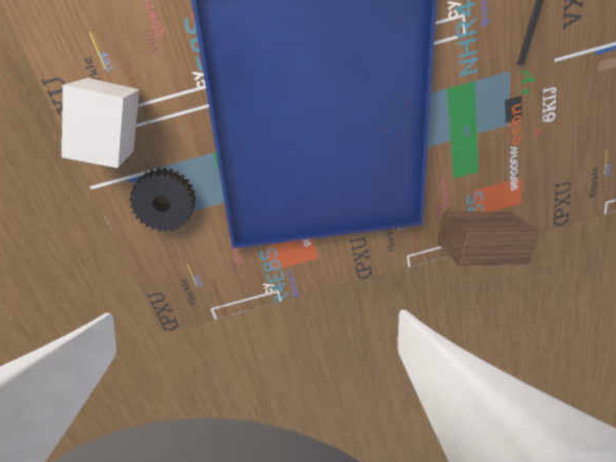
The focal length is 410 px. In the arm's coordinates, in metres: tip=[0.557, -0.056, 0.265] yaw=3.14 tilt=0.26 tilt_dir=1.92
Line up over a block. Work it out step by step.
Block: at (99, 122)
Where the gripper would land: (247, 152)
Offset right in the picture ≈ -0.103 m
Offset up in the picture ≈ 0.038 m
Picture right, in the arm's axes = (cos(yaw), sin(yaw)) = (cos(3.14), sin(3.14)) = (-1.000, 0.002)
Picture up, in the arm's axes = (-sin(yaw), cos(yaw)) = (-0.002, -1.000)
Move = offset right × picture right + offset up × picture up = -0.103 × (-1.000, 0.002) + 0.038 × (-0.002, -1.000) = (0.103, -0.038) m
Target = tip + move = (0.557, -0.056) + (0.103, -0.038) = (0.660, -0.094) m
Distance to move = √(0.103² + (-0.038)²) = 0.110 m
Lined up to begin with (within 0.02 m)? 0.110 ≥ 0.02, so no
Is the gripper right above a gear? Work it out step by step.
Gear: at (160, 210)
Where the gripper would land: (247, 152)
Offset right in the picture ≈ -0.078 m
Offset up in the picture ≈ -0.046 m
Picture right, in the arm's axes = (cos(yaw), sin(yaw)) = (cos(3.14), sin(3.14)) = (-1.000, 0.002)
Picture up, in the arm's axes = (-sin(yaw), cos(yaw)) = (-0.002, -1.000)
Move = offset right × picture right + offset up × picture up = -0.078 × (-1.000, 0.002) + (-0.046) × (-0.002, -1.000) = (0.078, 0.046) m
Target = tip + move = (0.557, -0.056) + (0.078, 0.046) = (0.635, -0.010) m
Distance to move = √(0.078² + 0.046²) = 0.091 m
Lined up (within 0.02 m)? 0.091 ≥ 0.02, so no
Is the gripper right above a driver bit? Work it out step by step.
Driver bit: at (532, 24)
Where the gripper would land: (247, 152)
Offset right in the picture ≈ 0.238 m
Offset up in the picture ≈ 0.099 m
Picture right, in the arm's axes = (cos(yaw), sin(yaw)) = (cos(3.14), sin(3.14)) = (-1.000, 0.002)
Picture up, in the arm's axes = (-sin(yaw), cos(yaw)) = (-0.002, -1.000)
Move = offset right × picture right + offset up × picture up = 0.238 × (-1.000, 0.002) + 0.099 × (-0.002, -1.000) = (-0.238, -0.099) m
Target = tip + move = (0.557, -0.056) + (-0.238, -0.099) = (0.319, -0.155) m
Distance to move = √((-0.238)² + (-0.099)²) = 0.258 m
Lined up (within 0.02 m)? 0.258 ≥ 0.02, so no
